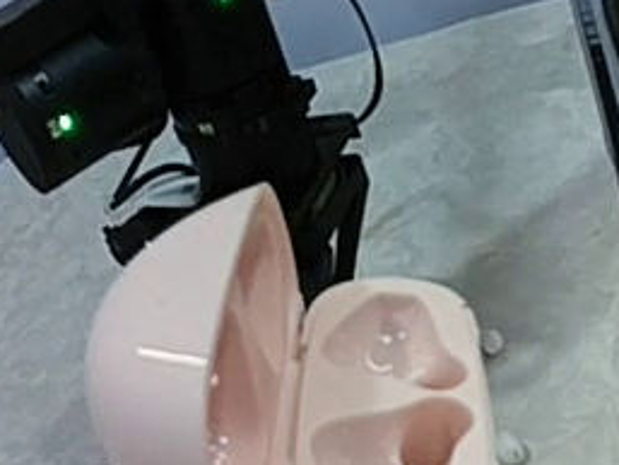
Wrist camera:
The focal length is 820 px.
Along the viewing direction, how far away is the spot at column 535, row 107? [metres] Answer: 0.608
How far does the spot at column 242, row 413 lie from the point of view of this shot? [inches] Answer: 3.1
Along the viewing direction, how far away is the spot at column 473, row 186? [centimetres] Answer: 56.4
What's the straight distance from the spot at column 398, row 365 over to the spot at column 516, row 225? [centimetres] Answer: 44.1
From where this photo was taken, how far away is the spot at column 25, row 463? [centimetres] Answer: 52.1
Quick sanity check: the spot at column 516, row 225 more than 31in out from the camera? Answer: No
